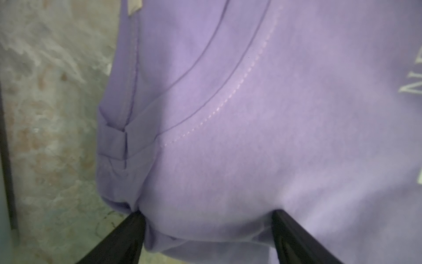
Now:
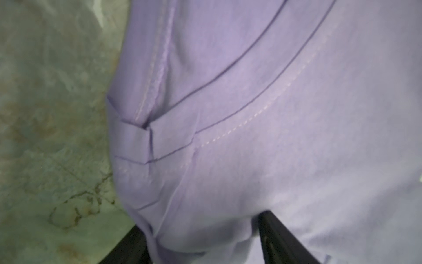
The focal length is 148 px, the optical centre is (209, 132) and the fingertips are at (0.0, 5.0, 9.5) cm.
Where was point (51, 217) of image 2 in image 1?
[96, 230]
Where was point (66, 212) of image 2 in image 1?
[106, 225]
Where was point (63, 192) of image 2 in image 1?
[103, 210]
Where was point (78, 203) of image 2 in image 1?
[113, 218]
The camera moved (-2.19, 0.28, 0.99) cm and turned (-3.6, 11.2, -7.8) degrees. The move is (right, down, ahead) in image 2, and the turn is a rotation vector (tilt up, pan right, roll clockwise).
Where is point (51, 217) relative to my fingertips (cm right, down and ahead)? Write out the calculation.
In image 1: (96, 230)
Lens distortion: small, but non-square pixels can throw off triangulation
Depth by eye ≈ 9.1 cm
Right of the camera ≈ -9.8 cm
Down from the camera ≈ 4.9 cm
From the fingertips = (right, down, depth) − fingertips = (-9.8, 4.9, 9.1) − (0.0, 5.0, 9.5) = (-9.8, -0.1, -0.4) cm
Between the fingers? no
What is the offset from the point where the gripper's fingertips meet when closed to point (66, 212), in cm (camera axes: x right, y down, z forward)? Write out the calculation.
In image 1: (106, 225)
Lens distortion: small
Corrected for the turn = (106, 225) rotated by (3.6, -11.2, 7.8) degrees = (47, 209)
Shift in x = 47 − 66 = -19 px
Pixels from centre = 47 − 209 = -162 px
Depth = (focal length × move right − pixels from centre × move ahead) / shift = (148 × (-2.19) − (-162) × 0.99) / (-19) = (-324.12 − (-160.38)) / (-19) = -163.74 / (-19) = 8.6 cm
Right of the camera ≈ -8.4 cm
Down from the camera ≈ 4.4 cm
From the fingertips = (right, down, depth) − fingertips = (-8.4, 4.4, 8.6) − (0.0, 5.0, 9.5) = (-8.4, -0.6, -0.9) cm
Between the fingers? no
